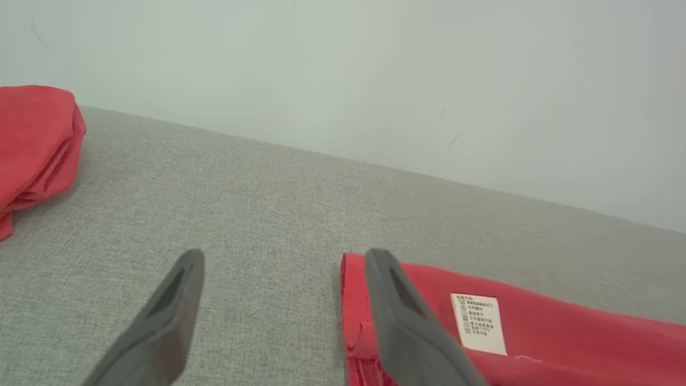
What's the depth of the spot at (679, 105) in this frame (millimetres)? Leave out the unit.
=> 651
Tell me if the spot at (508, 236) is nearer to the camera than 200 millimetres. Return a boolean.
=> False
The spot at (669, 78) to the spot at (679, 105), how far (millimetres)? Leave out the unit.
=> 50
am i right that the spot at (669, 78) is further from camera than the spot at (133, 169)
Return a boolean.
=> True
For this image, determine the depth of the spot at (684, 136). I need it in millimetres. Leave out the unit.
=> 672
